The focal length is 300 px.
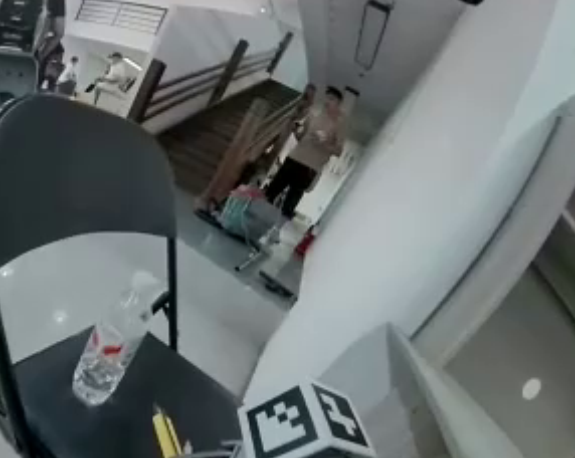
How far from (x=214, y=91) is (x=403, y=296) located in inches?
214.81

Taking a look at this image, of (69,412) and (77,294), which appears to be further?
(77,294)

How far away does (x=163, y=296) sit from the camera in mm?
617

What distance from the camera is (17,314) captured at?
837 millimetres

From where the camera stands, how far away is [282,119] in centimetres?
507.8

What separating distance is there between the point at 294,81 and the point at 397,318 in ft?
20.566

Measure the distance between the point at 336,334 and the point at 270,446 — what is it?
0.694m

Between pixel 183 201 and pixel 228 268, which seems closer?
pixel 228 268

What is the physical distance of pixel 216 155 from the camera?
445.4cm

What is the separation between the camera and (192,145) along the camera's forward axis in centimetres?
447.4

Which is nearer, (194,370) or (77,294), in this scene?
(194,370)

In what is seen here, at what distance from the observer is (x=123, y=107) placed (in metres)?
3.747

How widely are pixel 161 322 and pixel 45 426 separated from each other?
47.27 inches

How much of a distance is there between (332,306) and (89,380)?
0.897 metres

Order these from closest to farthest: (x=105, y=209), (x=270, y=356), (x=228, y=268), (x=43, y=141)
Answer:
(x=43, y=141)
(x=105, y=209)
(x=270, y=356)
(x=228, y=268)

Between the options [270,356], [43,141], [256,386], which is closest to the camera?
[43,141]

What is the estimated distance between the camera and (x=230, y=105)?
5810 millimetres

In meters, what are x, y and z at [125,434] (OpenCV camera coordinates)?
(-0.219, 0.297, 0.327)

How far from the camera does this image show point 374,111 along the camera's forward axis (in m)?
5.161

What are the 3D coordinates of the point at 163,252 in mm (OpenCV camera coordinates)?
(-753, 117, 1823)

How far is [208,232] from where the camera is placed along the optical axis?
2.507 metres

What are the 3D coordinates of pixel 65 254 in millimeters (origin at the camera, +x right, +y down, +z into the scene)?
(-1245, 67, 1454)

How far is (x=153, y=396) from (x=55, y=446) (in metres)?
0.213
